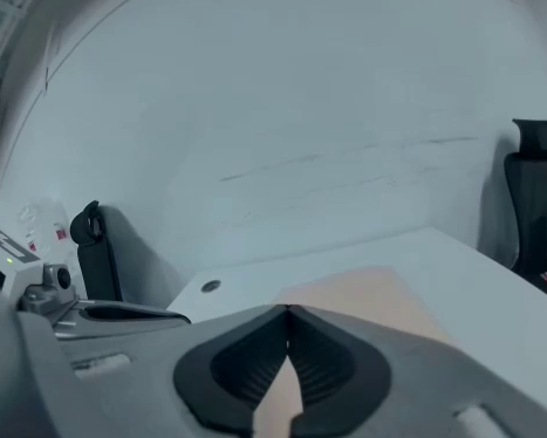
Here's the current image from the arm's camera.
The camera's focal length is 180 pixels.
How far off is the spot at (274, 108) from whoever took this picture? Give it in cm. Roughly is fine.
Approx. 49 cm.
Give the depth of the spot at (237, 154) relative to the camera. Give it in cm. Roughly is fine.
Approx. 54 cm.
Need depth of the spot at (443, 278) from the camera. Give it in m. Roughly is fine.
Approx. 0.30 m.
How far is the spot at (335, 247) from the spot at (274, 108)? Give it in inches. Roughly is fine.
Approx. 20 in.
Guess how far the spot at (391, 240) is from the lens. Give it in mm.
Approx. 516 mm.
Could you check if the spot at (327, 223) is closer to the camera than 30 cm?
No.
